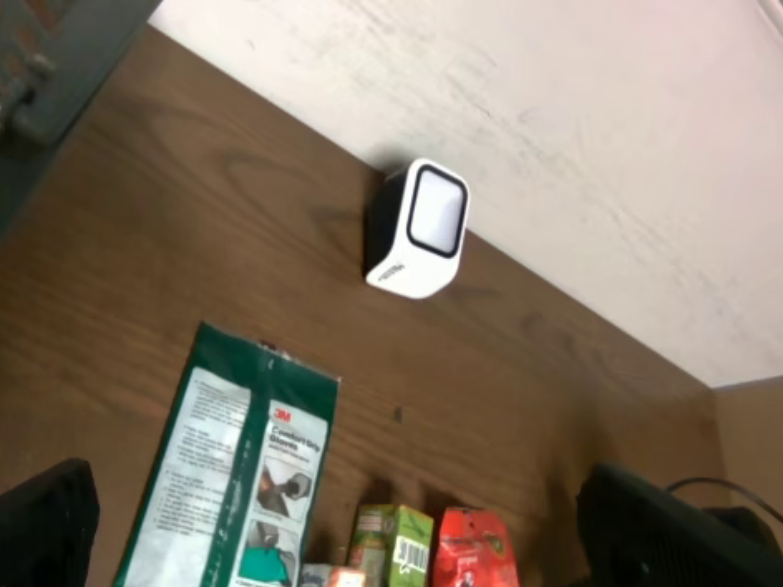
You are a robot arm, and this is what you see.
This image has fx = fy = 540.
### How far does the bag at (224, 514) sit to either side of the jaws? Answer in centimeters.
Maybe 7.9 centimeters to the left.

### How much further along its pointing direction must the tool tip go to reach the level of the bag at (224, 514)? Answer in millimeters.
Around 209 millimeters forward.

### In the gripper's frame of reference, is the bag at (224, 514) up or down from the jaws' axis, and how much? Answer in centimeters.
It's 23.8 centimeters down in the gripper's frame.

